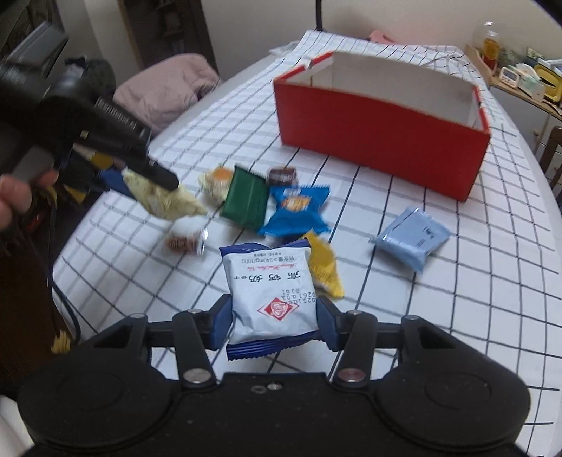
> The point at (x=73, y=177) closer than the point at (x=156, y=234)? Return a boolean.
True
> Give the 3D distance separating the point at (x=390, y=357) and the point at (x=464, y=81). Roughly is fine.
About 17 inches.
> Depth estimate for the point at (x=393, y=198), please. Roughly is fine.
About 12 inches.
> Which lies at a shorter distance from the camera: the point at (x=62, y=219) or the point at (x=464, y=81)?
The point at (x=464, y=81).
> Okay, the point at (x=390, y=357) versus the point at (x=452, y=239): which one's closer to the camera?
The point at (x=390, y=357).
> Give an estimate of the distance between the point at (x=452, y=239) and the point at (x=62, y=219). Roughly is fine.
About 85 inches.
